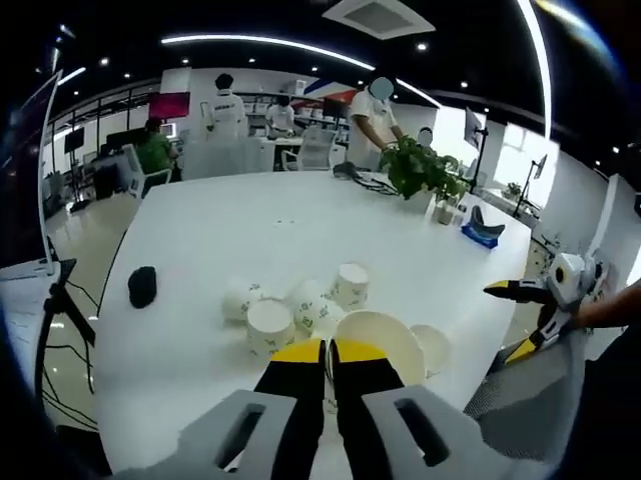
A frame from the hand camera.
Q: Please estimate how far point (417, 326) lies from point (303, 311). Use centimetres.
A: roughly 15cm
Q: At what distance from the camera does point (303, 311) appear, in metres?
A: The depth is 0.28m.
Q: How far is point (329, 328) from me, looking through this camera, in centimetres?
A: I'd estimate 26cm.
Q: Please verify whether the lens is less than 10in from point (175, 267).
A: nope
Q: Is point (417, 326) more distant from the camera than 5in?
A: yep
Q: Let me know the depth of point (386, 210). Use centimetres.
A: I'd estimate 82cm.
